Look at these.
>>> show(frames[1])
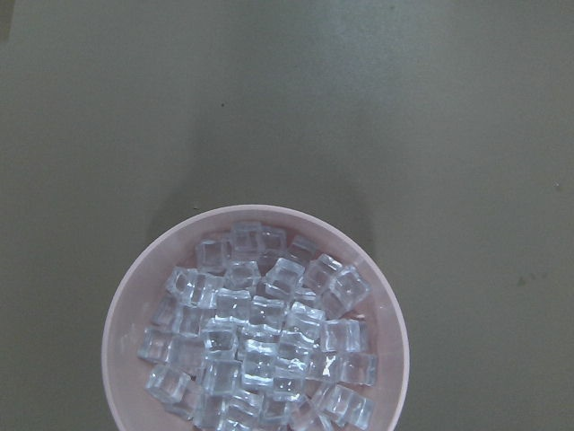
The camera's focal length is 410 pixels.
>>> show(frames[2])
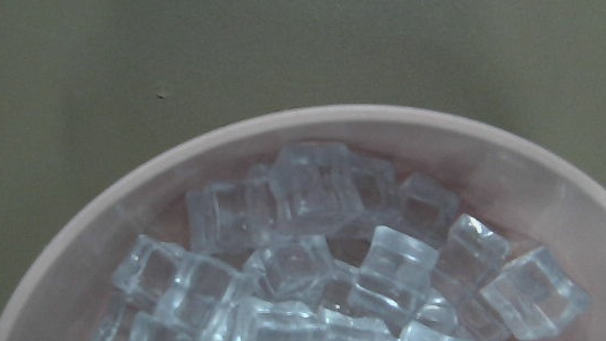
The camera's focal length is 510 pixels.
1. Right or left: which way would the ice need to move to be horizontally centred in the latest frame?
Left
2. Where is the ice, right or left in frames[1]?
Left
